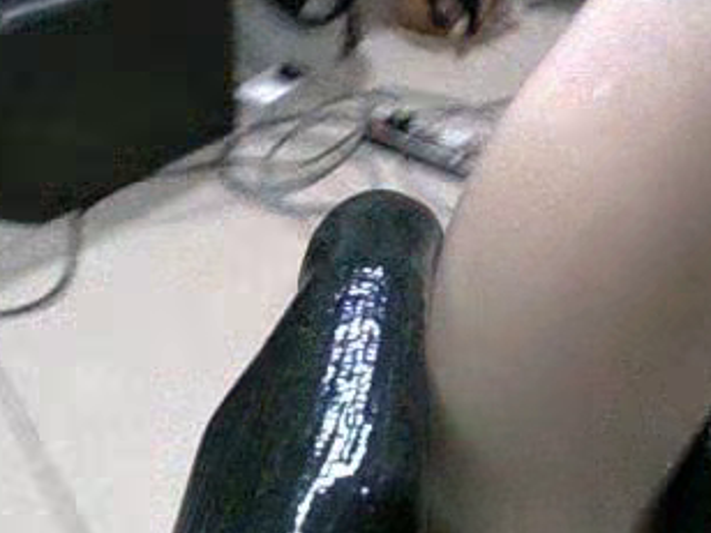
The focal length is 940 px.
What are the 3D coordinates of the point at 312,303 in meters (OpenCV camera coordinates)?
(-0.003, 0.003, 0.071)

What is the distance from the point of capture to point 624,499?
0.213 ft

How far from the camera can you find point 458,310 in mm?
65

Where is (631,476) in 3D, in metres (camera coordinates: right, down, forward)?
(0.019, 0.014, 0.063)

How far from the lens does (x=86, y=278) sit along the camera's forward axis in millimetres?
1111

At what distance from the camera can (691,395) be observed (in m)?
0.060

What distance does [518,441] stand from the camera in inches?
2.51

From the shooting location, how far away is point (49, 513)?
89.8 centimetres

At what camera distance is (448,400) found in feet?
0.218

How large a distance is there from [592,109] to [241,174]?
1229 mm

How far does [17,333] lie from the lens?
1046 mm

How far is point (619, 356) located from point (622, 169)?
1.2cm

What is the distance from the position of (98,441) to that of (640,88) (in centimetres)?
95.1

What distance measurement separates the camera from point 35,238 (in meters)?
1.161

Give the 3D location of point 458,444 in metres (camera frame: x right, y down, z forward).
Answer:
(0.007, 0.012, 0.067)
